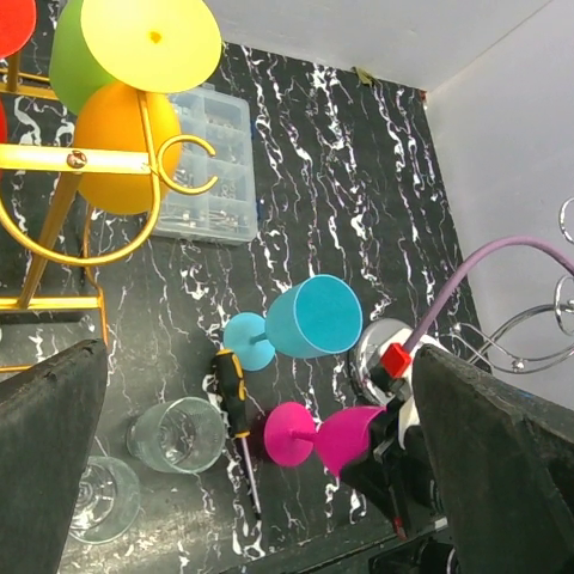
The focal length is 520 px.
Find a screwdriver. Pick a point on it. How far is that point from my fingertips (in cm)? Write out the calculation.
Where the fingertips would meet: pixel (257, 353), depth ≈ 14.9 cm
Screwdriver: pixel (227, 367), depth ≈ 60.6 cm
Forward = object depth − fingertip depth = 60.6 − 14.9 = 45.7 cm
Right of the fingertips ≈ -4.2 cm
Down from the fingertips ≈ 7.1 cm
Straight-line distance = √(forward² + right² + down²) = √(45.7² + (-4.2)² + 7.1²) = 46.4 cm
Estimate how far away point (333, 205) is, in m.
0.795
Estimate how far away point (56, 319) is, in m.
0.545
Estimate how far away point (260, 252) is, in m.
0.701
